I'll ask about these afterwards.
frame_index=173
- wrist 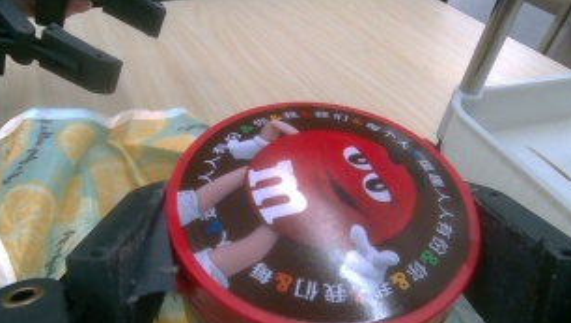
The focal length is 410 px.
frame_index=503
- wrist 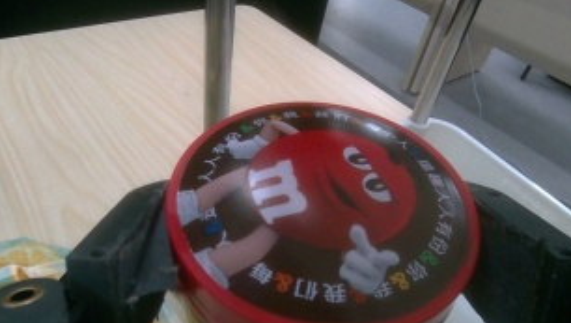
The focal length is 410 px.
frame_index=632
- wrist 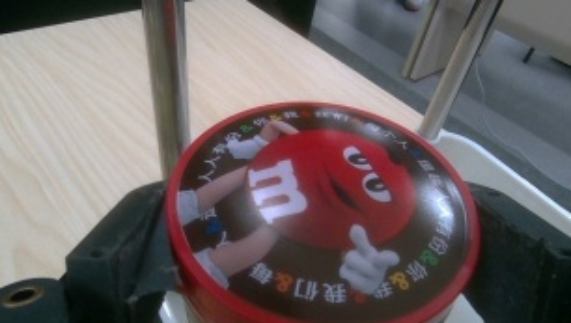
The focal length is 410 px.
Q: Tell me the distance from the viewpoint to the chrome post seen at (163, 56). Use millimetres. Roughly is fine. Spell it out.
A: One hundred nineteen millimetres
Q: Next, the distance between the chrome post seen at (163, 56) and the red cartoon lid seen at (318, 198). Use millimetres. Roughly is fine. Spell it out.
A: Sixty-nine millimetres
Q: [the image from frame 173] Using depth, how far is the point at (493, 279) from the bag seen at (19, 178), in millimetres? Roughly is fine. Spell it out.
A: One hundred eighty-eight millimetres
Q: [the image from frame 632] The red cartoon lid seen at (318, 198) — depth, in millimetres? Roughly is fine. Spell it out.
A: Eighty millimetres
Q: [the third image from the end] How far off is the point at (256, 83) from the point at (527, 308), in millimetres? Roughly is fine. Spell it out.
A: Three hundred twenty-three millimetres
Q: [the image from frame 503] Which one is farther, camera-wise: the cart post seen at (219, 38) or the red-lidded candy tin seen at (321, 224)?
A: The cart post
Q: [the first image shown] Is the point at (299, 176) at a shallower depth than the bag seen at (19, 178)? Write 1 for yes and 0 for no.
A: 1
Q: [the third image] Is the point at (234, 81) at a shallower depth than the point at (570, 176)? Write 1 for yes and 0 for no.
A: 1
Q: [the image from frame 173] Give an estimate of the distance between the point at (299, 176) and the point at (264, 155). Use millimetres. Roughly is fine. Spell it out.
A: Nine millimetres
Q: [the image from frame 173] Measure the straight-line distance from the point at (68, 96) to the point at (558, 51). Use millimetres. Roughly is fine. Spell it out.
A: One thousand five hundred fifty millimetres
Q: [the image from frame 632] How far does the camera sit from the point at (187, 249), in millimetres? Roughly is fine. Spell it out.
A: Seventy-one millimetres
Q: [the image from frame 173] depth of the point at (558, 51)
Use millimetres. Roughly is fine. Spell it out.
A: One thousand three hundred eighty-six millimetres
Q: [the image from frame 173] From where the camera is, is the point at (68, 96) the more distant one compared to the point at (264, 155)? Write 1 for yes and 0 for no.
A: 1
